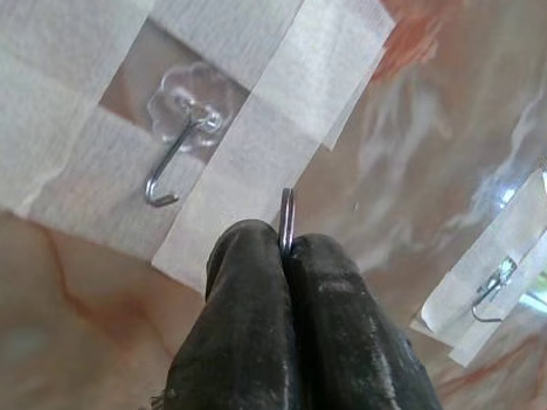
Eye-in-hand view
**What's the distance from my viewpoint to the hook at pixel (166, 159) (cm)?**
Roughly 12.6 centimeters.

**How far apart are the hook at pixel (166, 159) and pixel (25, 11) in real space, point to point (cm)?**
Roughly 4.7 centimeters.

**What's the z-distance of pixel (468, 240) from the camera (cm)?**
Roughly 21.9 centimeters.

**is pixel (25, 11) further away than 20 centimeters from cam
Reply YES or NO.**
NO.

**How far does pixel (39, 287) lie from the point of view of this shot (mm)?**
Roughly 123 millimeters.

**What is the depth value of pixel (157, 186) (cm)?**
Roughly 12.7 centimeters.

